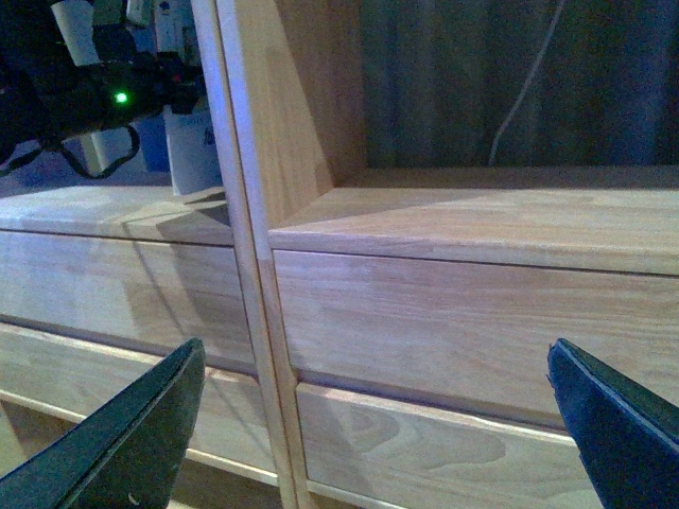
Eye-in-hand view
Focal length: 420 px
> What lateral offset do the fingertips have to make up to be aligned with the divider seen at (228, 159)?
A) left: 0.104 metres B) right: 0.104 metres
A
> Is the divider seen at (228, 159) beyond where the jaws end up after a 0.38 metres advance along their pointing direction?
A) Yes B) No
B
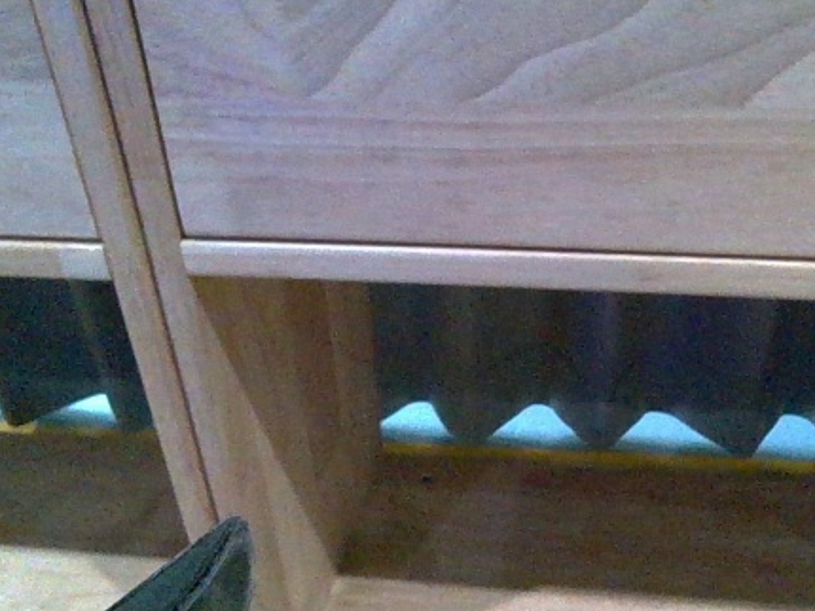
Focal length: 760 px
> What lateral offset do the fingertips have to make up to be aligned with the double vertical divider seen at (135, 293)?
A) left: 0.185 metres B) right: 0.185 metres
A
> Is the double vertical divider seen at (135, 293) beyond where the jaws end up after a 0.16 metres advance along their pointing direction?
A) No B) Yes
B
